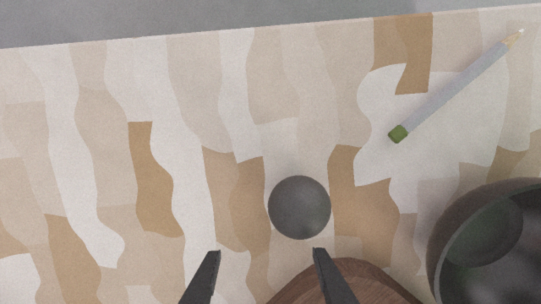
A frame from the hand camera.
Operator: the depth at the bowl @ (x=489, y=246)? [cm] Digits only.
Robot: 22.0
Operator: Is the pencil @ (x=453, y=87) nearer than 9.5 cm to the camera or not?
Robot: No
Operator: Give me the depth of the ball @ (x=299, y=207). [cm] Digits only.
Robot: 16.6
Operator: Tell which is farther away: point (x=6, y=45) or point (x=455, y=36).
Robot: point (x=6, y=45)
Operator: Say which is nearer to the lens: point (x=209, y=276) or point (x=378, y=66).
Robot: point (x=209, y=276)
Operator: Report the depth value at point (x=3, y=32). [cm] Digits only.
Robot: 93.4
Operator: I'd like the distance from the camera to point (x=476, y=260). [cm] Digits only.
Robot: 22.3
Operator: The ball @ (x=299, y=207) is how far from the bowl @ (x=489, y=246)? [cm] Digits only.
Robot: 16.1
